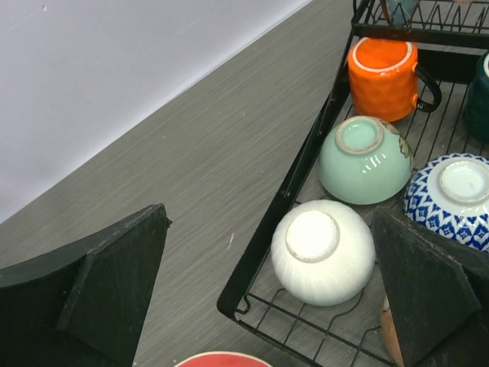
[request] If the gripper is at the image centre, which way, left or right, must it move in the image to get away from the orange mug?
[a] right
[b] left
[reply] [b]
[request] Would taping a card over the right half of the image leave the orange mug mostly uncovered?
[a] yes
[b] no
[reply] [b]
